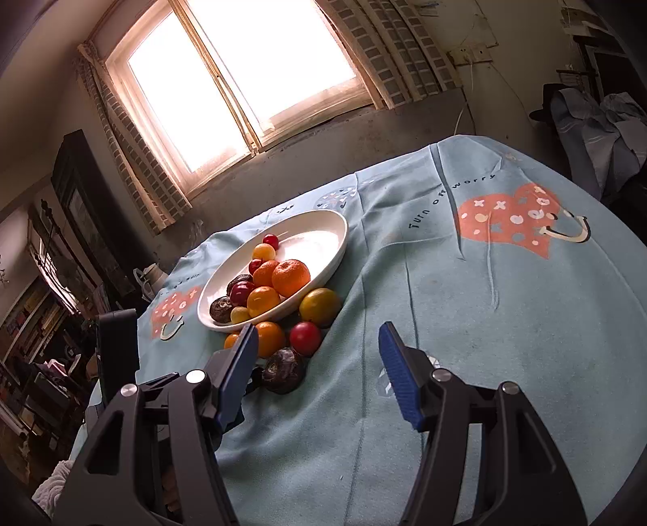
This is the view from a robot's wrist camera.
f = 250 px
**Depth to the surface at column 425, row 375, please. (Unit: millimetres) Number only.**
75

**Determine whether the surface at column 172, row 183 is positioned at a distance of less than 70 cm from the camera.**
Nope

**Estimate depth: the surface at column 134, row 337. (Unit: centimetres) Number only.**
12

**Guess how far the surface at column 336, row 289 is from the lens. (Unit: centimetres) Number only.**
28

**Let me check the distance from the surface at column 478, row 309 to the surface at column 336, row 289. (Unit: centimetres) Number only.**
16

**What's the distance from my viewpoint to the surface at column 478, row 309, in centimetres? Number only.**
16

